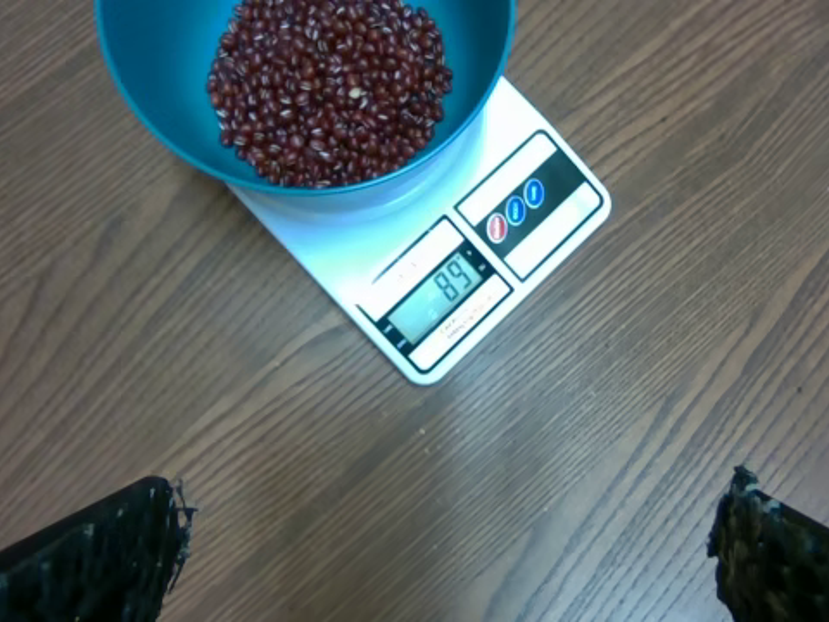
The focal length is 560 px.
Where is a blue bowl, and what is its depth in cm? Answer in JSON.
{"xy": [159, 33], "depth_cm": 24.8}
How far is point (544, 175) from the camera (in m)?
0.309
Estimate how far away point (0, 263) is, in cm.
30.3
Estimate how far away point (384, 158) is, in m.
0.273
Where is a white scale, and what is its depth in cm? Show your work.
Location: (427, 249)
Edge pixels: (327, 290), (529, 102)
Size in pixels = sqrt((529 - 327)**2 + (290 - 102)**2) = 276 px
Actual size ~ 15.1 cm
Depth = focal length * actual size / size in pixels = 560 * 15.1 / 276 = 30.6 cm
